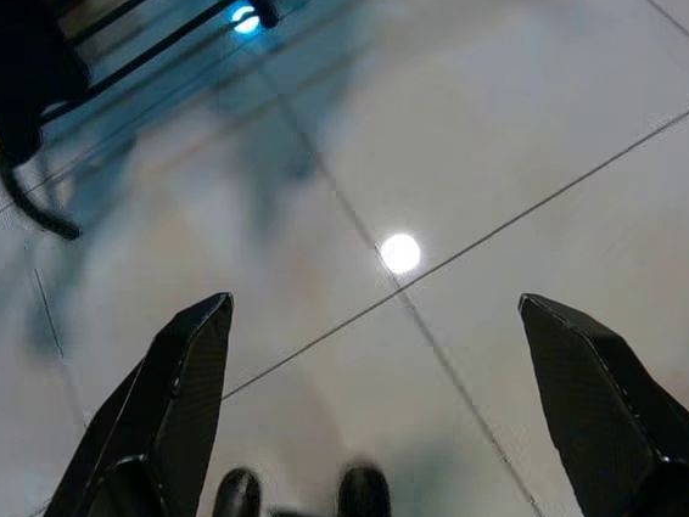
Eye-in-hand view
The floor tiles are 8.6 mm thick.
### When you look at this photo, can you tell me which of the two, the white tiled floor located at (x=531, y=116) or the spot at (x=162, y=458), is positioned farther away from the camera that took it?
the white tiled floor located at (x=531, y=116)

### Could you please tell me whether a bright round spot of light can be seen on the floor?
Yes, a bright round spot of light can be seen on the floor.

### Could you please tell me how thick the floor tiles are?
The floor tiles are 8.6 mm thick.

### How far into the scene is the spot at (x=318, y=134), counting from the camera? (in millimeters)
863 millimeters

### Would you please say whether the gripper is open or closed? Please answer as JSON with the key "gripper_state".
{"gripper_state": "open"}

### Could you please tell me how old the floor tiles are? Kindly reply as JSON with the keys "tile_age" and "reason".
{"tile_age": null, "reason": "The age of the tiles can't be told from the photo."}

